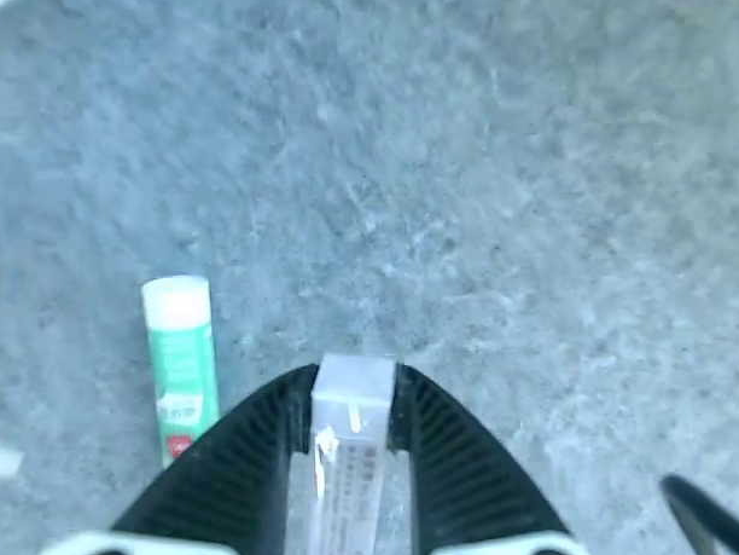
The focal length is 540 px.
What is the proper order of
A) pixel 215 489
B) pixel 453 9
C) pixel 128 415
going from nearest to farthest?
pixel 215 489 < pixel 453 9 < pixel 128 415

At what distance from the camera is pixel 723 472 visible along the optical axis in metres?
0.201

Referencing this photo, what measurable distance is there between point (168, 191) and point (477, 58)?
0.348 ft

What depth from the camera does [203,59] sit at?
168mm

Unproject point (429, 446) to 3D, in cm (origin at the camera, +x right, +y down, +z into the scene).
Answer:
(1.1, 3.1, 10.1)

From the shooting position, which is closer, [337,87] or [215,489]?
[215,489]

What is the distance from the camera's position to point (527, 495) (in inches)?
3.44

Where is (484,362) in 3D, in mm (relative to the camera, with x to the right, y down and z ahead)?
(40, 30, 190)

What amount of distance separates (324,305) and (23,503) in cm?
14.0

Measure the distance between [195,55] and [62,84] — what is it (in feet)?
0.139

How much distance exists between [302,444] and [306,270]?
0.259ft

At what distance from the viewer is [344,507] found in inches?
4.84

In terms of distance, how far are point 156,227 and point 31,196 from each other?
4.0cm

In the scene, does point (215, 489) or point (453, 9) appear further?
point (453, 9)

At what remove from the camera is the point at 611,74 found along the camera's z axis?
0.167 metres

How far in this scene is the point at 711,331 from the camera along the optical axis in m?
0.187

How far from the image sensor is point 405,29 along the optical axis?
6.50 inches

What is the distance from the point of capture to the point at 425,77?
6.63 inches

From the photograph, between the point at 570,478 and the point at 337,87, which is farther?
the point at 570,478

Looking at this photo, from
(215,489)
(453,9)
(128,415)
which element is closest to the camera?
(215,489)

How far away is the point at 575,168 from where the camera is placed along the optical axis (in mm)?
174

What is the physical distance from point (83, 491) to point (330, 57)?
180 millimetres

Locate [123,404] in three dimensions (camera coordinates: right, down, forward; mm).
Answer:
(-88, 45, 197)
